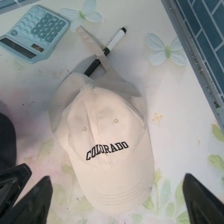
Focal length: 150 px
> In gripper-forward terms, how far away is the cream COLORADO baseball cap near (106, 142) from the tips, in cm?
14.0 cm
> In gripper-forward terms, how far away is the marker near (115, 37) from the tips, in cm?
34.1 cm
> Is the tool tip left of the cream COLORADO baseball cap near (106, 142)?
no
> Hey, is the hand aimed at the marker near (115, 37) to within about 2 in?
yes
